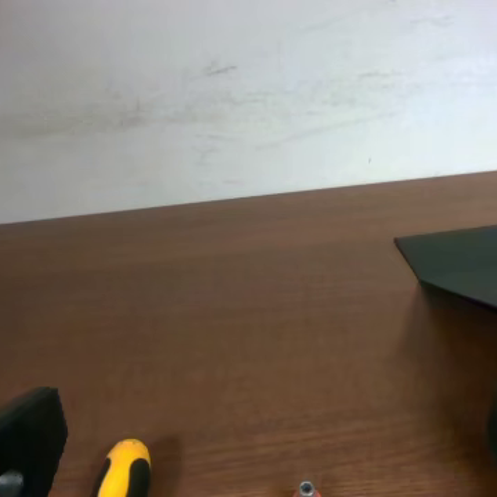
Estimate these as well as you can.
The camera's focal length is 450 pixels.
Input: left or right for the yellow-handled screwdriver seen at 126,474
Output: Left
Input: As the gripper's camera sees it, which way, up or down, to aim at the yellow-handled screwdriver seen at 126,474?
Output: Down
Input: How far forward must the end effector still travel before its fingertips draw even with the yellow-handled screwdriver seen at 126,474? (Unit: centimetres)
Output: 9.0 cm
